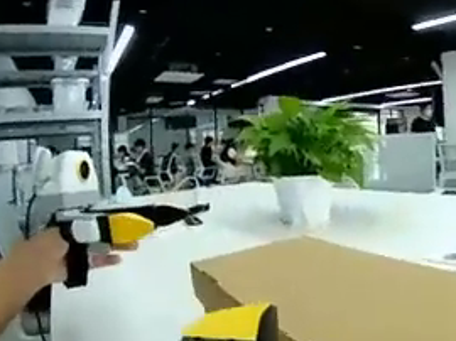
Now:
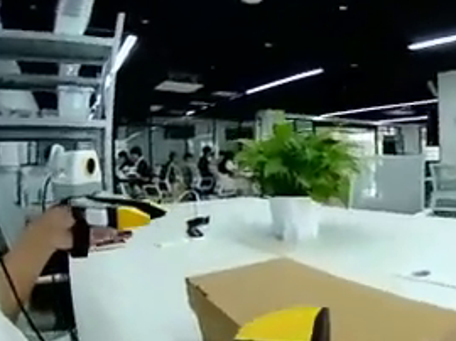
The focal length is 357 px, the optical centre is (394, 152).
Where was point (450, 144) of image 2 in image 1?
[455, 124]
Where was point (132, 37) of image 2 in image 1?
[129, 28]
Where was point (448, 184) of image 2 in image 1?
[454, 164]
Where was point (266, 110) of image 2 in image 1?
[267, 97]
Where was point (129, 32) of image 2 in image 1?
[125, 23]
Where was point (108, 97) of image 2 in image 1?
[105, 88]
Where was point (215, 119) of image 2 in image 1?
[216, 108]
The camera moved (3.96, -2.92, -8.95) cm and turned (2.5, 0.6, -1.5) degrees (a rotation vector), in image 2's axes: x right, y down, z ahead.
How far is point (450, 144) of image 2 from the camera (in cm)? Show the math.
Match in image 1: (455, 124)
Lens distortion: small
Without the rotation = (455, 124) rotated by (-2.5, -0.6, 1.5) degrees = (452, 141)
Shift in y = 141 - 144 = -3 px, too small to triangulate
Depth ≈ 619.2 cm
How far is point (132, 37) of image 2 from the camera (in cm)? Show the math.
Match in image 1: (129, 28)
Lens distortion: too large to triangulate
Depth ≈ 350.8 cm
